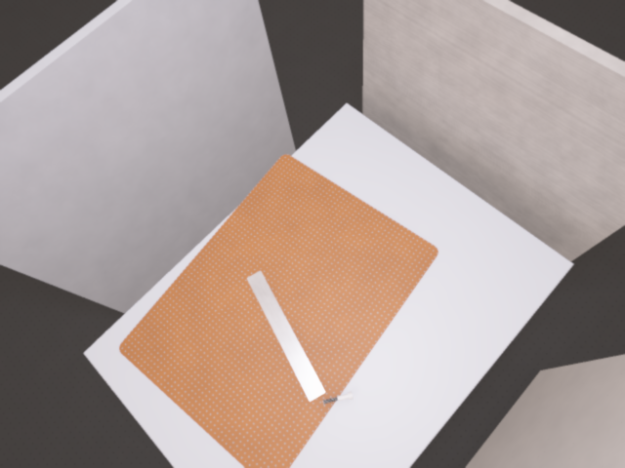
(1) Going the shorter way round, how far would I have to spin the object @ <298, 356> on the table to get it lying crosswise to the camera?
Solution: 61 deg.
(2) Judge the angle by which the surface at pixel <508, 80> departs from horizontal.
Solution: 90 deg.
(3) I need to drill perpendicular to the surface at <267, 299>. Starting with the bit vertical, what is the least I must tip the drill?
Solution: 0 deg.
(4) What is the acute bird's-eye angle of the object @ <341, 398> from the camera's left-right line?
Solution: 13 deg.
